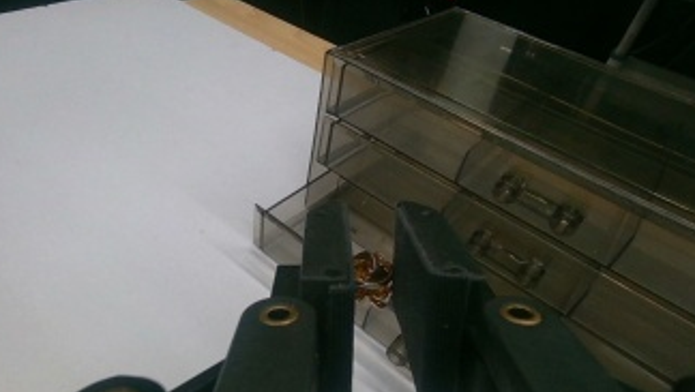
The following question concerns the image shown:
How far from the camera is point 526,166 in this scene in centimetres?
19.1

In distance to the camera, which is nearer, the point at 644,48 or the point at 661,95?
the point at 661,95

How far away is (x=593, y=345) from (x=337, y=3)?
149.5cm

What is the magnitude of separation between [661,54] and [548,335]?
1.89 metres

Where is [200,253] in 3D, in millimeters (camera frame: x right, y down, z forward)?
(-81, 32, 250)

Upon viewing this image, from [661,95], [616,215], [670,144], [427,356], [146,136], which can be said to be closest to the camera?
[427,356]

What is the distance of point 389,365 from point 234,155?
0.18 metres

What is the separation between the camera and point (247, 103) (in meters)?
0.38

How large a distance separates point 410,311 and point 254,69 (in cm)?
38.3

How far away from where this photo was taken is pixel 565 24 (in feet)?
5.46

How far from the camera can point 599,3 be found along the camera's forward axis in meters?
1.56

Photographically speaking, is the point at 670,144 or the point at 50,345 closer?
the point at 50,345

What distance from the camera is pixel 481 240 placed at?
21.7 cm

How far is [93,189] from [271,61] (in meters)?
0.23

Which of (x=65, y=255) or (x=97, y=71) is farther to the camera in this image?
(x=97, y=71)

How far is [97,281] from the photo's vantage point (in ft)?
0.74

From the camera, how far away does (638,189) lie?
0.17 m

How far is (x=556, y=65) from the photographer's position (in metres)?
0.27

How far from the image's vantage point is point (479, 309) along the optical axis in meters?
0.07

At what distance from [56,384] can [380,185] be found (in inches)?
6.81

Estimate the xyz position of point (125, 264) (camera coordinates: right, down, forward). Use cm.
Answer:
(-11.6, 3.6, 23.6)

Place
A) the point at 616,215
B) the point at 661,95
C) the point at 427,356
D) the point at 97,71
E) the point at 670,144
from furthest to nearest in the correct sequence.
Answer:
1. the point at 97,71
2. the point at 661,95
3. the point at 670,144
4. the point at 616,215
5. the point at 427,356

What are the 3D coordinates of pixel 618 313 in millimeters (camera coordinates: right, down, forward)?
(112, 49, 197)
